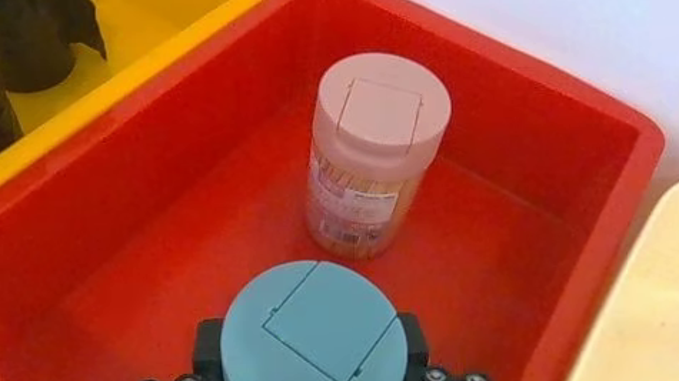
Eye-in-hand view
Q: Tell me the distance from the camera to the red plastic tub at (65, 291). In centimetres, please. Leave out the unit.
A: 23.5
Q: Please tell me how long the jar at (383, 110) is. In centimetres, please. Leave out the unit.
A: 8.9
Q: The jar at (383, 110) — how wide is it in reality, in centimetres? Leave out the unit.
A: 4.4
